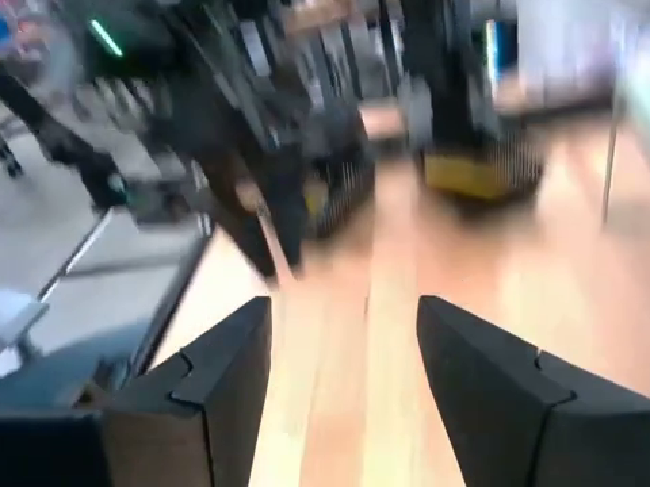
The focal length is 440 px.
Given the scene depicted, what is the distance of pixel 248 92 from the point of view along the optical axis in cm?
26.7

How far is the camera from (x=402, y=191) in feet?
1.926

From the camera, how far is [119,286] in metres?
2.095

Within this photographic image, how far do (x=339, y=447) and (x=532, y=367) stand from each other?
0.303 m

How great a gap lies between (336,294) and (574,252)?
9.26 inches

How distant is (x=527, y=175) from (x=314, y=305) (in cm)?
25.9

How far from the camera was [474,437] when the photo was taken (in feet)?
0.263

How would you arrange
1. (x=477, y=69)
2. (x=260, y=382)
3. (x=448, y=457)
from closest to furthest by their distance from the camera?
(x=260, y=382)
(x=448, y=457)
(x=477, y=69)

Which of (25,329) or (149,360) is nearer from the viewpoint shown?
(149,360)

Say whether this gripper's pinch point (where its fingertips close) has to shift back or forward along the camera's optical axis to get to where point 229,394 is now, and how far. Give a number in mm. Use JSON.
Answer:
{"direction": "back", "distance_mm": 42}

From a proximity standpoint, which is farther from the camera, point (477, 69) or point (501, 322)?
point (477, 69)

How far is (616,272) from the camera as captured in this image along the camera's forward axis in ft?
1.302

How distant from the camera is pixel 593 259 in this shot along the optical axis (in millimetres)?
416

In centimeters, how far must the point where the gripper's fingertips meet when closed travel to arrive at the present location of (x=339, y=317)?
33.9

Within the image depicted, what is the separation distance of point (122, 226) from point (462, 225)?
98.26 inches

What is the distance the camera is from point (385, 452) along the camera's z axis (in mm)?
327

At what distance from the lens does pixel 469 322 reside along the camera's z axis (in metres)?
0.089

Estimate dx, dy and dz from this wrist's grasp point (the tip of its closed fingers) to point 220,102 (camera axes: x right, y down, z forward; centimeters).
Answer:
(-6.9, -10.2, 14.9)

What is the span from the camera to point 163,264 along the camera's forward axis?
213.8 cm

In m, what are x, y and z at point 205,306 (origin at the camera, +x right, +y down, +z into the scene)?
(-0.141, 0.074, 0.514)

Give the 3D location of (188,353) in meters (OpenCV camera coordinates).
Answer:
(-0.023, 0.018, 0.072)

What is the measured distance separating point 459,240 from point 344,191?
14.2cm

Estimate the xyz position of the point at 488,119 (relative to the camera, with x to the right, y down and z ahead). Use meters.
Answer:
(0.211, -0.161, 0.579)

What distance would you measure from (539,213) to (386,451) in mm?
306

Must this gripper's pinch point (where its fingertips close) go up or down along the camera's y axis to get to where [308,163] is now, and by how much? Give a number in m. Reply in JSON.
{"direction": "up", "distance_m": 0.075}

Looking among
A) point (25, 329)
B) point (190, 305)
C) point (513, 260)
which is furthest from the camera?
point (25, 329)

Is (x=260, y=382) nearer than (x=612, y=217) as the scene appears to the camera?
Yes
